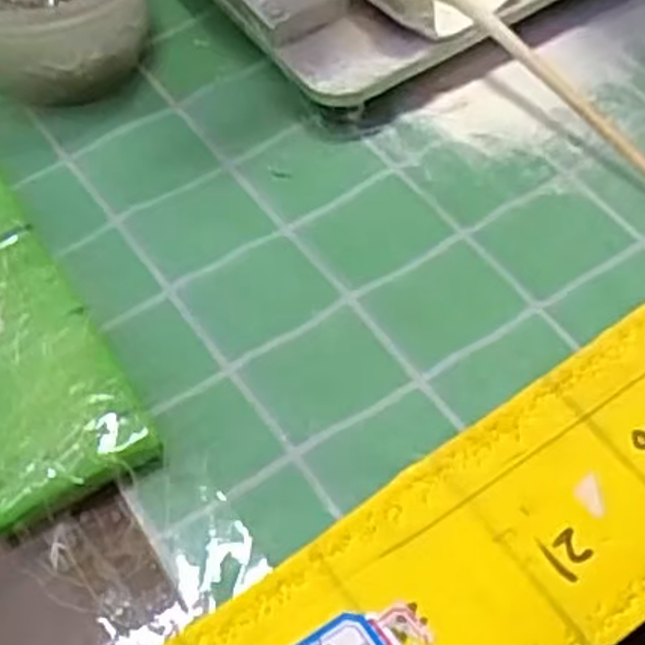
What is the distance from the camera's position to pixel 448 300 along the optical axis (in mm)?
327

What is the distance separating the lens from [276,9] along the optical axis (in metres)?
0.367

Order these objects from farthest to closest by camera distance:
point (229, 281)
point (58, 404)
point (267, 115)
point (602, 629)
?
point (267, 115) > point (229, 281) > point (58, 404) > point (602, 629)

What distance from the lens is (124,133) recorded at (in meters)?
0.373

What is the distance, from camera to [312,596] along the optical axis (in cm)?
24.0

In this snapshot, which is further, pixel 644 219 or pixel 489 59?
pixel 489 59

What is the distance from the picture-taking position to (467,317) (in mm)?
322

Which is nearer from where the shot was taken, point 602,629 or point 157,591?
point 602,629

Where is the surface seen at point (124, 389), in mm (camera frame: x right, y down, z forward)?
(-61, 21, 293)

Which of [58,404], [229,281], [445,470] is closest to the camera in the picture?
[445,470]

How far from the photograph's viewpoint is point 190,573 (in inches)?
10.63

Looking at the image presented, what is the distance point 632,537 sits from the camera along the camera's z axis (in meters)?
0.249

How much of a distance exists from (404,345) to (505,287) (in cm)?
4.1

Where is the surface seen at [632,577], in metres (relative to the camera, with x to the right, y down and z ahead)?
(0.079, 0.065, 0.243)

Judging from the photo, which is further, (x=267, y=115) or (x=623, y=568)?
(x=267, y=115)

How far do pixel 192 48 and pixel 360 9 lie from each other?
0.237 ft

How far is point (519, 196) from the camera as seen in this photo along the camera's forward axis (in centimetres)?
34.9

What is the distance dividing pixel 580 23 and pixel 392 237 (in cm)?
12.7

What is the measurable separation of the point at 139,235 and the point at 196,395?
7.0 centimetres

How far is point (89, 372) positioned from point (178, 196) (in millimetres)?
88

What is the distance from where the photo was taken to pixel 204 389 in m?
0.306

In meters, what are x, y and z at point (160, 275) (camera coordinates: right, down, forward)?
(-0.056, -0.016, 0.333)

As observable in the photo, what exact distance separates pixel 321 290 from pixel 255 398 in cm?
4.8
